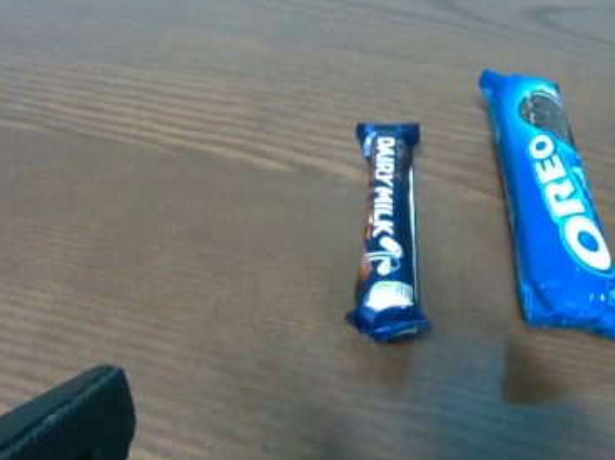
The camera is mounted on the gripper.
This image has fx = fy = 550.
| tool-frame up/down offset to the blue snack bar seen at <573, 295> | down 6.9 centimeters |
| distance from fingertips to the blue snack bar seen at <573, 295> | 16.9 centimeters |
